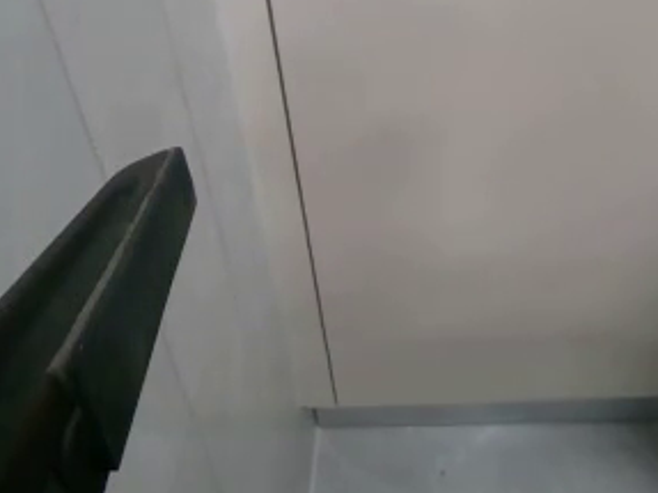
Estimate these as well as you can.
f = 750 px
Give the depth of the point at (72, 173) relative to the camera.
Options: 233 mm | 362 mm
362 mm
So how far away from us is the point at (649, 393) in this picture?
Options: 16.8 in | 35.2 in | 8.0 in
35.2 in
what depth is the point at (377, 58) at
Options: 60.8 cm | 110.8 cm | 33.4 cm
60.8 cm
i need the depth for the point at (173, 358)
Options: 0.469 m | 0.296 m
0.469 m
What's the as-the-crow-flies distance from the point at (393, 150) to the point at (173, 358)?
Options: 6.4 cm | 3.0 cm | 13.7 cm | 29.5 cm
29.5 cm
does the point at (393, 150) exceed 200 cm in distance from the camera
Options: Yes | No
No
